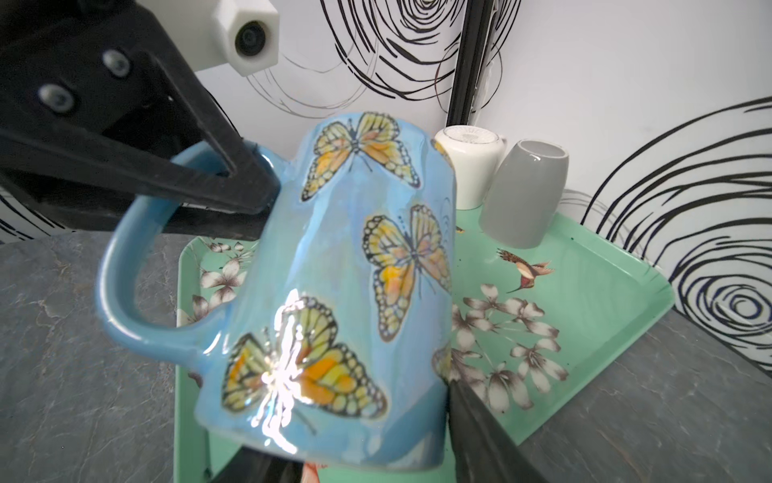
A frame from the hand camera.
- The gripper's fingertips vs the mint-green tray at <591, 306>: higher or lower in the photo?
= lower
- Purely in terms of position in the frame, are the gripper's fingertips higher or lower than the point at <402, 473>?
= higher
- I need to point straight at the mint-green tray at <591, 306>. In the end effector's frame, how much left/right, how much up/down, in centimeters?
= right 21.7, then down 8.9
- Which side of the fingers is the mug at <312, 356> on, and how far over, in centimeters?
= left 1.5
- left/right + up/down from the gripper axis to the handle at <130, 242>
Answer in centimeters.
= left 7.9, then up 4.7
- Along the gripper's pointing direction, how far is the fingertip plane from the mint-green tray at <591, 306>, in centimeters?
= 14.9
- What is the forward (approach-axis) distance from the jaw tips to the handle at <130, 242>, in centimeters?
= 1.7
